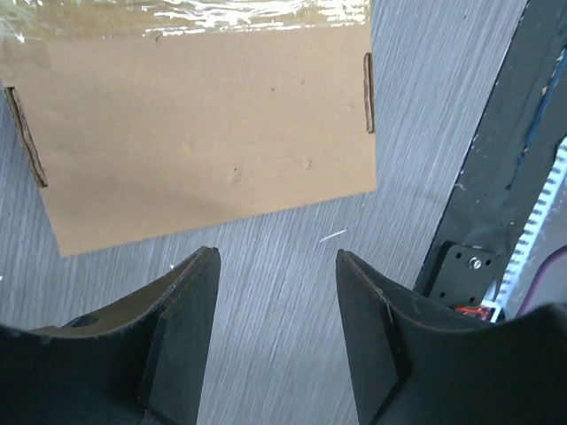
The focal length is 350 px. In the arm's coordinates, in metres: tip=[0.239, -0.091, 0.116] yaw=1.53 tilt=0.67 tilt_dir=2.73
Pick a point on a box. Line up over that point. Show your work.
Box: pixel (170, 117)
Going straight down, the gripper lands at: (244, 214)
Error right in the image ≈ -0.040 m
Error up in the image ≈ 0.058 m
Image right, in the arm's axes = (cos(yaw), sin(yaw)) = (cos(1.53), sin(1.53)) = (0.041, 0.999)
Image up, in the arm's axes = (-sin(yaw), cos(yaw)) = (-0.999, 0.041)
Move = error right × image right + error up × image up = -0.040 × (0.041, 0.999) + 0.058 × (-0.999, 0.041) = (-0.060, -0.038) m
New position = tip + move = (0.239, -0.091) + (-0.060, -0.038) = (0.179, -0.129) m
Length of the move = √((-0.060)² + (-0.038)²) = 0.071 m
Already lined up (within 0.02 m)? 0.071 ≥ 0.02, so no
